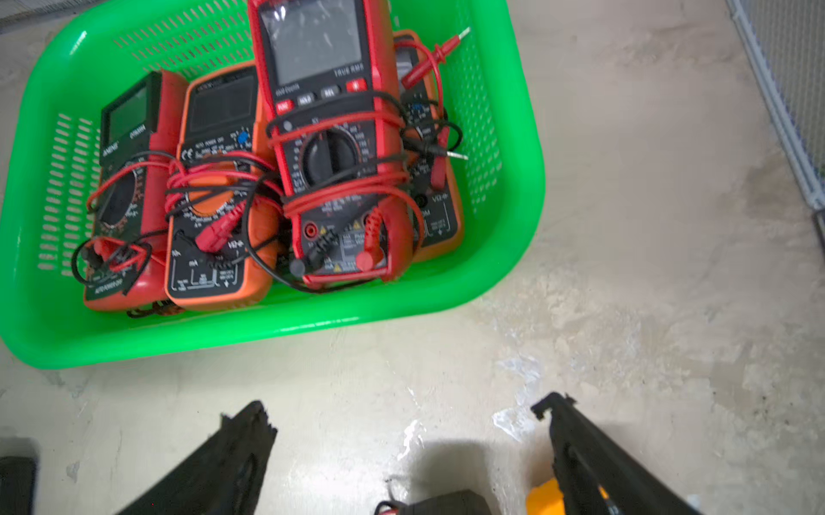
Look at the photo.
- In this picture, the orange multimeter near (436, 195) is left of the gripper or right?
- Right.
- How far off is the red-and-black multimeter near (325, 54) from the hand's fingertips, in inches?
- 7.1 in.
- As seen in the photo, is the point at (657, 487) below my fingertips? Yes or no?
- Yes.
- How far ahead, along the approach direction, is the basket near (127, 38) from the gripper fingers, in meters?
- 0.236 m.
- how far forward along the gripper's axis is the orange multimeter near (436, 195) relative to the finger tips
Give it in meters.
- 0.156 m.
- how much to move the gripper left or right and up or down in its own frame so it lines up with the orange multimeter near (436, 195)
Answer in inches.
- Right: 0.8 in, up: 1.1 in.
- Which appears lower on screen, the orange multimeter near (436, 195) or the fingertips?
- The fingertips.
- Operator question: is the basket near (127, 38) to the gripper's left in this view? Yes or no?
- Yes.
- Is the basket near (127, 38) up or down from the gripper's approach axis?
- Up.
